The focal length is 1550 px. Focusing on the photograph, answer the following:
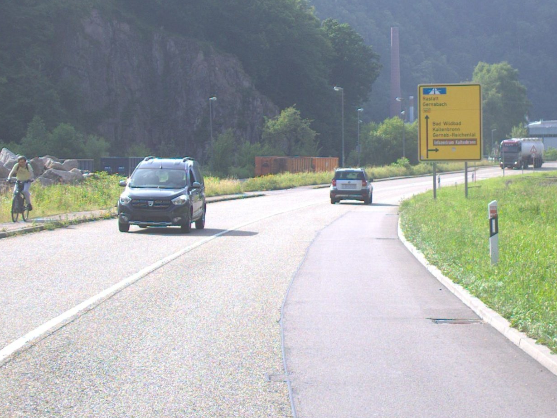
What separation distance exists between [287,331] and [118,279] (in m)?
7.07

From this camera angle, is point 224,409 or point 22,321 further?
point 22,321

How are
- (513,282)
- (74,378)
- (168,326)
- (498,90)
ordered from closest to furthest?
(74,378)
(168,326)
(513,282)
(498,90)

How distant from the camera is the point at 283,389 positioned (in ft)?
37.2

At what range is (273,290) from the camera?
20623mm

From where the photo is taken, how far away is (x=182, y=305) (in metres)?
18.1

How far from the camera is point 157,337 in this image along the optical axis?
1462cm

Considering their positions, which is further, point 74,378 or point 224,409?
point 74,378

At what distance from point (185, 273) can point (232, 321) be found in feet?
24.1

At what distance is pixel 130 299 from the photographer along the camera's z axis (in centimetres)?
1875

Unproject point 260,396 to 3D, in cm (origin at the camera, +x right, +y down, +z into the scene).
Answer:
(-13, 130, 1084)

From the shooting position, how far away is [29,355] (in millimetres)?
13100

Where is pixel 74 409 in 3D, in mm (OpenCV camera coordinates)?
(-1350, 1318, 10308)

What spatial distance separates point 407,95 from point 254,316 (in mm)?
44556

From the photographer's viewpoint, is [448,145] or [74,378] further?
[448,145]

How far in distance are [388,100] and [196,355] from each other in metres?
48.0

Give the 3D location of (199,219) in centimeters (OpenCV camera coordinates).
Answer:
(-192, 26, 3779)

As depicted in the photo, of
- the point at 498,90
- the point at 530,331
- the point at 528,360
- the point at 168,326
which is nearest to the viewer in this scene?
the point at 528,360

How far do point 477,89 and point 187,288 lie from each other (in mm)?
40808

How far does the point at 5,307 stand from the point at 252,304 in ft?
9.60

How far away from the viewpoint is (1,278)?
71.7ft

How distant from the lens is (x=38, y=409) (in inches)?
399

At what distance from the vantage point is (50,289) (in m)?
20.2
